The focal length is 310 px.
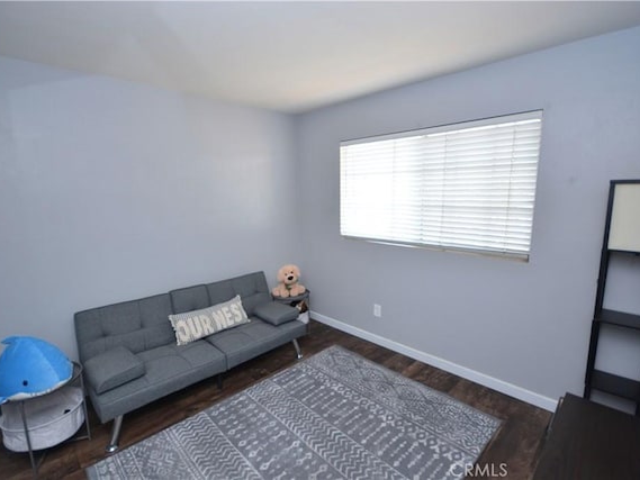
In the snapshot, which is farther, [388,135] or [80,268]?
[388,135]

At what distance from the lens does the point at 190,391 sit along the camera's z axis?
8.07 feet

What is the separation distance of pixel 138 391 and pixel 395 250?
2.34 meters

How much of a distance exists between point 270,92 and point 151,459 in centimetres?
287

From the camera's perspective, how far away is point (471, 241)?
8.26ft

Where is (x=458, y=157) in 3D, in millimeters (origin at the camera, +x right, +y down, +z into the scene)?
(1106, -658, 2510)

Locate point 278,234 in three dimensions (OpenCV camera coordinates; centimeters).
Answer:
(-51, -7, 369)

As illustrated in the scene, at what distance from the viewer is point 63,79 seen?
214 cm

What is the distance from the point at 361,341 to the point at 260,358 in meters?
1.09

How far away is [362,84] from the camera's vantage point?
265cm

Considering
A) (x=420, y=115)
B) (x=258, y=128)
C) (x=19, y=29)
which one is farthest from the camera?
(x=258, y=128)

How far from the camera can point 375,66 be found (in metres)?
2.26

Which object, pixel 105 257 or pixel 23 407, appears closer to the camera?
pixel 23 407

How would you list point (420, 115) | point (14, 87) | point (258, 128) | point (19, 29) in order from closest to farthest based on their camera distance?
point (19, 29)
point (14, 87)
point (420, 115)
point (258, 128)

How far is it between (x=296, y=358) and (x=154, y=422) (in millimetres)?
1267

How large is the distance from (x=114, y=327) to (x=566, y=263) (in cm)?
331

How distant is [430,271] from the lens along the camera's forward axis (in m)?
2.77

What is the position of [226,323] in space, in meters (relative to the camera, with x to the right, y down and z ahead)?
(-0.85, 0.76, 2.78)

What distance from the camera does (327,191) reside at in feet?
11.6

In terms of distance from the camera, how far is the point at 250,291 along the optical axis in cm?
325

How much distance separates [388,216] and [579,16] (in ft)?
5.98

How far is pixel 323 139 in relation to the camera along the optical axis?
3481mm

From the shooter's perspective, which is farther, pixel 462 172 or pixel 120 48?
pixel 462 172
